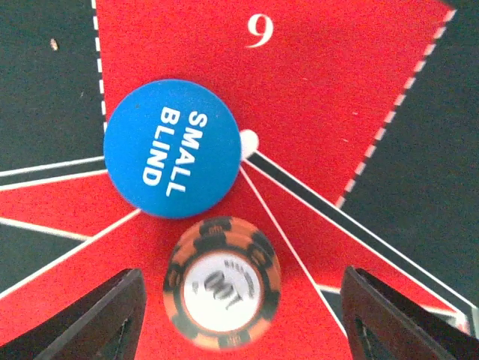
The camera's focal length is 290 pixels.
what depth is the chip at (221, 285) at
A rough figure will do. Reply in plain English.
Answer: Looks like 10 cm.
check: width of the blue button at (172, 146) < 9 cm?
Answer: yes
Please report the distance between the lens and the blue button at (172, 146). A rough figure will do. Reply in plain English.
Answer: Depth: 10 cm.
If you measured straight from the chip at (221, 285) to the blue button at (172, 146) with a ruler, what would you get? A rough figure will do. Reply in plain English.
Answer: About 5 cm.
